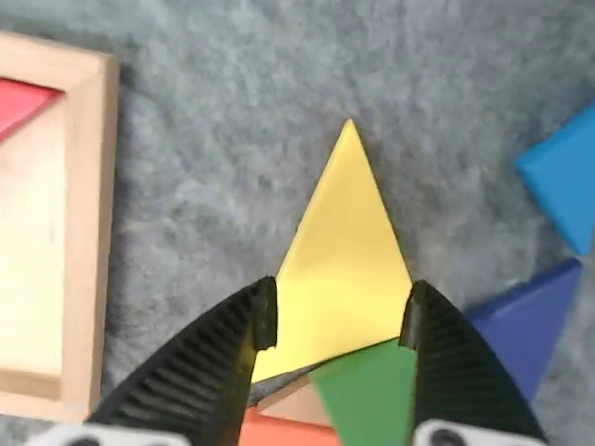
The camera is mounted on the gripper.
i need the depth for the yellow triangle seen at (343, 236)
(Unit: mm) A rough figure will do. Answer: approx. 133 mm
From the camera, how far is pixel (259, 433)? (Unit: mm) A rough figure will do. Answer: approx. 158 mm
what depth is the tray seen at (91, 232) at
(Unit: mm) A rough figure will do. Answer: approx. 128 mm
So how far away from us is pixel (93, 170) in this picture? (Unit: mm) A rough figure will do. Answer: approx. 121 mm
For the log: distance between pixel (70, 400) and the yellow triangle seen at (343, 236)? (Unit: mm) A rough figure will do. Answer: approx. 106 mm
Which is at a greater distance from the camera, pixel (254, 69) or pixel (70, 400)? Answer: pixel (70, 400)
